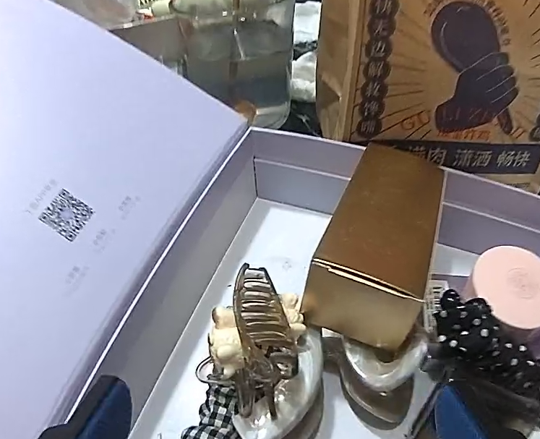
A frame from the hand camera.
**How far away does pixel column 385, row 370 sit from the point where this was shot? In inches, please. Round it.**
About 7 in from the camera.

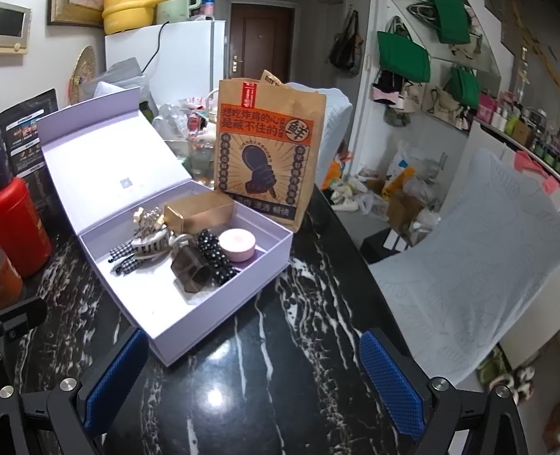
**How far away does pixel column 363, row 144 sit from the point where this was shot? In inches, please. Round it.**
About 79 in from the camera.

